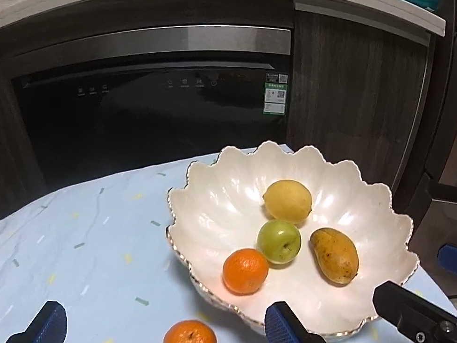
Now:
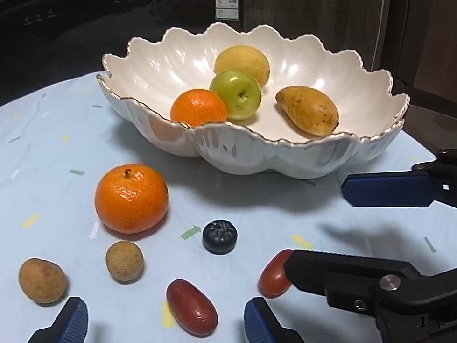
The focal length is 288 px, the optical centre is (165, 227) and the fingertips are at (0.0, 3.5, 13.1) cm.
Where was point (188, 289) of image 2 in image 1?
out of view
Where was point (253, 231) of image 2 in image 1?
out of view
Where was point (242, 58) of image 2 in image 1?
[288, 196]
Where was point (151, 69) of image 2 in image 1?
[211, 202]
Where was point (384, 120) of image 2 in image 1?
[400, 269]
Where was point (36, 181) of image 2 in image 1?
[106, 304]
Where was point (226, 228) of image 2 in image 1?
out of view
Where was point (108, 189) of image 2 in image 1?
[173, 342]
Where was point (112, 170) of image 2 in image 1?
[176, 325]
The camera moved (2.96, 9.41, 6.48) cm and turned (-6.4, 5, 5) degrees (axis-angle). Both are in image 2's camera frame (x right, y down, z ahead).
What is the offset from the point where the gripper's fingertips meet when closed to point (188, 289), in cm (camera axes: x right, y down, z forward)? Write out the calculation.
In image 1: out of view, so can't triangulate
Depth by eye ≈ 14.1 cm
Right of the camera = (x − centre x) × depth ÷ focal length = (188 − 165) × 14.1 ÷ 288 = 1.1 cm
Down from the camera = (y − centre y) × depth ÷ focal length = (289 − 227) × 14.1 ÷ 288 = 3.0 cm
Offset = (right, down, depth) − fingertips = (1.1, 3.0, 14.1) − (0.0, 3.5, 13.1) = (1.1, -0.5, 1.0) cm
Between the fingers? maybe
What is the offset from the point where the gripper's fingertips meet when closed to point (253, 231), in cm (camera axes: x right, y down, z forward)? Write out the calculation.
In image 1: out of view, so can't triangulate
Depth by eye ≈ 17.7 cm
Right of the camera ≈ 5.6 cm
Down from the camera ≈ 0.3 cm
Offset = (right, down, depth) − fingertips = (5.6, 0.3, 17.7) − (0.0, 3.5, 13.1) = (5.6, -3.2, 4.6) cm
Between the fingers? no
